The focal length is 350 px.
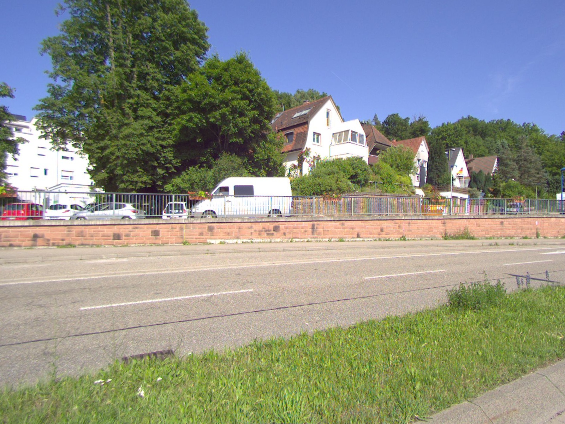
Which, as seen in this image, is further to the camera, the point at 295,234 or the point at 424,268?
the point at 295,234

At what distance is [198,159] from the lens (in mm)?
28901

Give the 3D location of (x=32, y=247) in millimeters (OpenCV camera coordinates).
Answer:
(-8413, 1134, 11740)

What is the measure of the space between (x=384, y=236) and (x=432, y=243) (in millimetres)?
3160

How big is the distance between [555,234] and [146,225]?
2726 cm

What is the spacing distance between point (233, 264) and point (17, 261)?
5.83 m

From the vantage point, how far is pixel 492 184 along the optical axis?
60.0 meters

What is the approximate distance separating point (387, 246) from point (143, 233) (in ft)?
34.0

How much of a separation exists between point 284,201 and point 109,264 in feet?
36.8

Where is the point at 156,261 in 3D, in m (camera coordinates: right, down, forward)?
(-3.56, 1.35, 9.81)

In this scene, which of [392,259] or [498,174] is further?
[498,174]

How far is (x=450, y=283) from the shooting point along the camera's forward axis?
7.51m

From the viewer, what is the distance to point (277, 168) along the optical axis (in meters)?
30.6

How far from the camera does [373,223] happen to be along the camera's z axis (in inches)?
746

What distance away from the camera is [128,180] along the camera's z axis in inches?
1046

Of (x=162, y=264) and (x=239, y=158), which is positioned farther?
(x=239, y=158)

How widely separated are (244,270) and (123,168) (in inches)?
845

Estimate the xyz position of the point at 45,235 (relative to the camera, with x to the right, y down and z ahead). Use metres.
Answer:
(-8.59, 0.81, 12.67)

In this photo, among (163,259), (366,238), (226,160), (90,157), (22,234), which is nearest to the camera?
(163,259)

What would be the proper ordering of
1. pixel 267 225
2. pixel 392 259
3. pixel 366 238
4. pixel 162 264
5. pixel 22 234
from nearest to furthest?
pixel 162 264
pixel 392 259
pixel 22 234
pixel 267 225
pixel 366 238

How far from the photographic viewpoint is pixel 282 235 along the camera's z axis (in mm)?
16982

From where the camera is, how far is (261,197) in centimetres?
1888

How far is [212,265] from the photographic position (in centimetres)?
959
